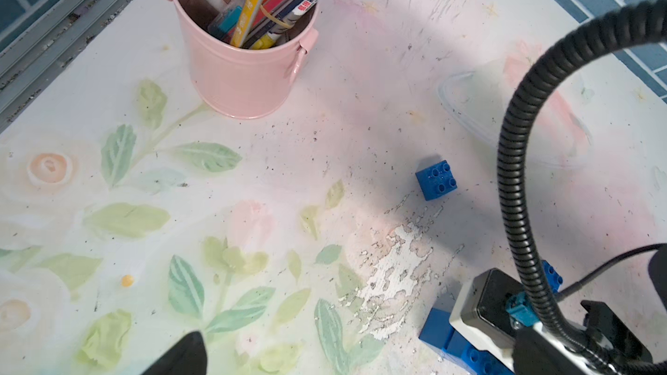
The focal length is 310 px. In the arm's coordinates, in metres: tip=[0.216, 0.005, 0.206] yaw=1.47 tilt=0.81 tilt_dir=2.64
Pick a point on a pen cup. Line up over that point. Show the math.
Pen cup: pixel (243, 80)
Spot straight below the gripper: (273, 275)
Error right in the image ≈ -0.039 m
Error up in the image ≈ 0.131 m
Image right, in the arm's axes = (cos(yaw), sin(yaw)) = (cos(1.47), sin(1.47)) = (0.101, 0.995)
Image up, in the arm's axes = (-sin(yaw), cos(yaw)) = (-0.995, 0.101)
Move = error right × image right + error up × image up = -0.039 × (0.101, 0.995) + 0.131 × (-0.995, 0.101) = (-0.134, -0.026) m
New position = tip + move = (0.216, 0.005) + (-0.134, -0.026) = (0.082, -0.021) m
Length of the move = √((-0.134)² + (-0.026)²) = 0.136 m
Already lined up (within 0.02 m)? 0.136 ≥ 0.02, so no
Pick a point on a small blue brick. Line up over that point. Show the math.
Small blue brick: pixel (437, 181)
Spot straight below the gripper: (273, 275)
Error right in the image ≈ 0.161 m
Error up in the image ≈ 0.085 m
Image right, in the arm's axes = (cos(yaw), sin(yaw)) = (cos(1.47), sin(1.47)) = (0.101, 0.995)
Image up, in the arm's axes = (-sin(yaw), cos(yaw)) = (-0.995, 0.101)
Move = error right × image right + error up × image up = 0.161 × (0.101, 0.995) + 0.085 × (-0.995, 0.101) = (-0.068, 0.169) m
New position = tip + move = (0.216, 0.005) + (-0.068, 0.169) = (0.148, 0.174) m
Length of the move = √((-0.068)² + 0.169²) = 0.182 m
Already lined up (within 0.02 m)? 0.182 ≥ 0.02, so no
